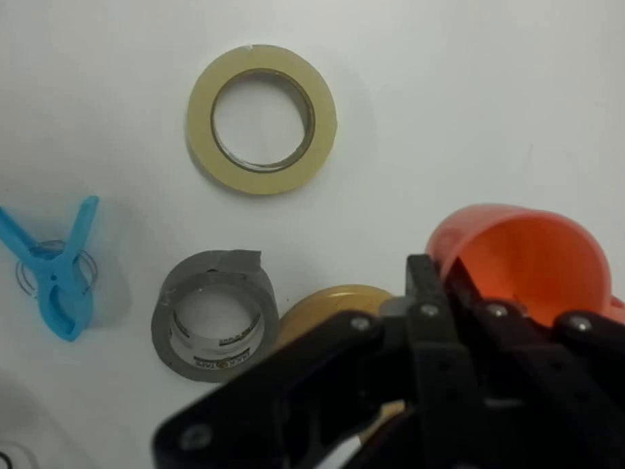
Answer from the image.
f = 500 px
<question>A vertical partition drawn in the image halfway between the orange cup and the blue clip splits the picture in two. Which part holds the orange cup: left or right?</question>
<answer>Right.</answer>
<question>Reading the objects left to right like words in a sentence, does the blue clip come before or after the orange cup?</question>
<answer>Before.</answer>
<question>Of the statements the blue clip is nearer or the orange cup is nearer, regarding closeness to the lens, which one holds?</question>
<answer>The orange cup is nearer.</answer>
<question>If the camera may only move in a straight line, which of the blue clip or the orange cup is the shorter trip to bump?</question>
<answer>The orange cup.</answer>
